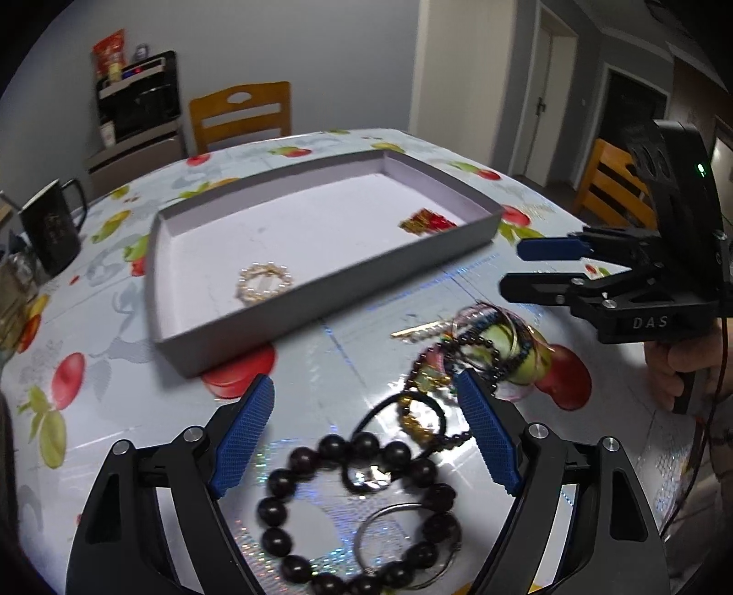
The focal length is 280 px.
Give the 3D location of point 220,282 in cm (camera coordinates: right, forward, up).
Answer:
(-11.6, 20.1, 1.6)

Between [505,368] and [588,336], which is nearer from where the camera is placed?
[505,368]

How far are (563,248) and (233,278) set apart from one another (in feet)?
0.841

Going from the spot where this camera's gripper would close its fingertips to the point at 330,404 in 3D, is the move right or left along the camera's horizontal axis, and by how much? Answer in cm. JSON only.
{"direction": "left", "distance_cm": 1.9}

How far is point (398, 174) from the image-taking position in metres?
0.337

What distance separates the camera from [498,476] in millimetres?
69

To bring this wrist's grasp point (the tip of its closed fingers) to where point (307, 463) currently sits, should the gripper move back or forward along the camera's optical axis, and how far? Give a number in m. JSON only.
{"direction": "back", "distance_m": 0.023}

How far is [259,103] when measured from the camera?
87.0 centimetres

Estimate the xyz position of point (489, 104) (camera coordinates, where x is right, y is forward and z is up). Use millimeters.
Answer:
(978, 1686, 1591)

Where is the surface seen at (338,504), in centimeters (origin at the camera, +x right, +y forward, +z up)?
(-1.3, 10.5, -9.2)

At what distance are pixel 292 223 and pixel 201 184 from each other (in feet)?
0.750

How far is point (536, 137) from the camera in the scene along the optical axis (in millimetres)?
2466

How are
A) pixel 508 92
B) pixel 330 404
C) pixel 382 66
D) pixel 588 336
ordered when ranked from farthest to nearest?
pixel 508 92
pixel 382 66
pixel 588 336
pixel 330 404

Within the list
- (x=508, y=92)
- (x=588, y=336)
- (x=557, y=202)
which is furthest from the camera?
(x=557, y=202)

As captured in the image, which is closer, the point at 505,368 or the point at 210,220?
the point at 505,368

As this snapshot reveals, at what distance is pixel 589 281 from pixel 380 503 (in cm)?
15.2

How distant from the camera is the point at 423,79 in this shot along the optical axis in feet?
4.368

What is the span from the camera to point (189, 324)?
0.169m

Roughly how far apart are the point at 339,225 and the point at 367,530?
24.1cm

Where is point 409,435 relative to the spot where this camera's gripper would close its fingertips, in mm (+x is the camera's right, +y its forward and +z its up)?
(22, 0, -32)

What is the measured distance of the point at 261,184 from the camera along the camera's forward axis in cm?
27.6

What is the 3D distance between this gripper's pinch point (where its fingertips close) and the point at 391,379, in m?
0.029

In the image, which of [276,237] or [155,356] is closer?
[155,356]

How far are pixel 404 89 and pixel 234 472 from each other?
1.831m

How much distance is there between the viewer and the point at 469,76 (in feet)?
4.877

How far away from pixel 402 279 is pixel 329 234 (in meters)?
0.084

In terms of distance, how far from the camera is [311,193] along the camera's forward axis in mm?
306
